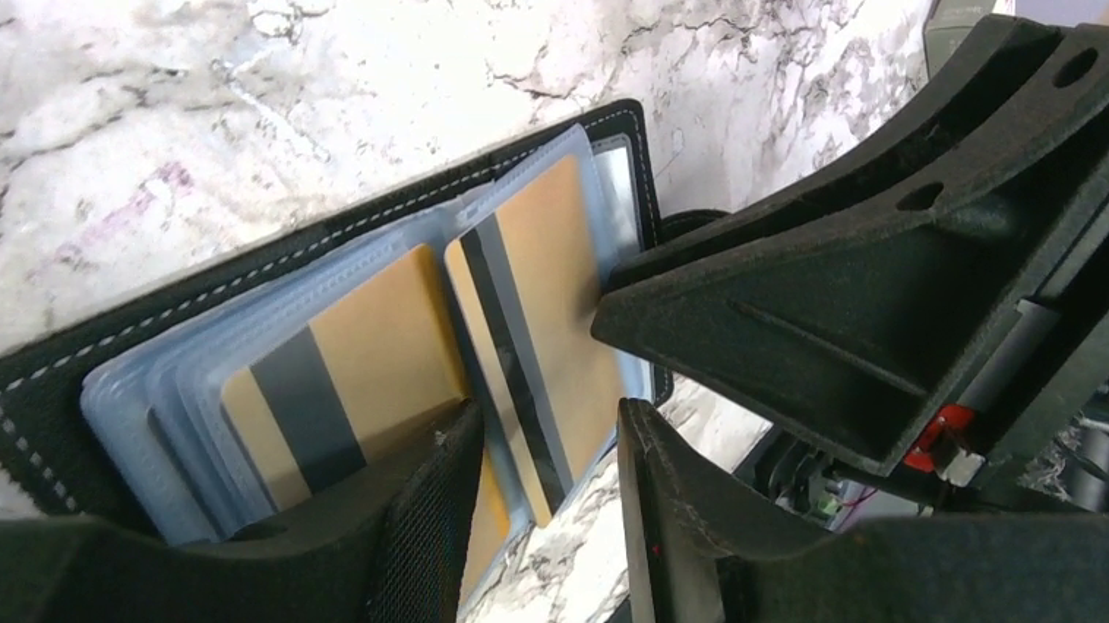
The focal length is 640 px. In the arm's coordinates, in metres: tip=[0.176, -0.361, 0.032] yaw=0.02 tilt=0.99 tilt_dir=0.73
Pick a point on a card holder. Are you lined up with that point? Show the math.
Card holder: at (19, 394)
Spot straight below the gripper: (512, 397)
Gap right in the picture ≈ -0.088 m
Gap up in the picture ≈ 0.028 m
Picture right, in the arm's axes = (cos(yaw), sin(yaw)) = (cos(0.02), sin(0.02)) = (1.000, 0.020)
Picture up, in the arm's axes = (-sin(yaw), cos(yaw)) = (-0.020, 1.000)
Move = gap right × picture right + gap up × picture up = -0.088 × (1.000, 0.020) + 0.028 × (-0.020, 1.000) = (-0.089, 0.026) m
Target = tip + move = (0.176, -0.361) + (-0.089, 0.026) = (0.087, -0.335) m
Distance to move = √((-0.089)² + 0.026²) = 0.093 m
Lined up (within 0.02 m)? 0.093 ≥ 0.02, so no
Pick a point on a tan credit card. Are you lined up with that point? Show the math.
Tan credit card: at (520, 262)
Spot straight below the gripper: (512, 397)
Gap right in the picture ≈ 0.004 m
Gap up in the picture ≈ 0.034 m
Picture right, in the arm's axes = (cos(yaw), sin(yaw)) = (cos(0.02), sin(0.02)) = (1.000, 0.020)
Picture up, in the arm's axes = (-sin(yaw), cos(yaw)) = (-0.020, 1.000)
Move = gap right × picture right + gap up × picture up = 0.004 × (1.000, 0.020) + 0.034 × (-0.020, 1.000) = (0.003, 0.034) m
Target = tip + move = (0.176, -0.361) + (0.003, 0.034) = (0.179, -0.327) m
Distance to move = √(0.003² + 0.034²) = 0.034 m
Lined up (within 0.02 m)? 0.034 ≥ 0.02, so no
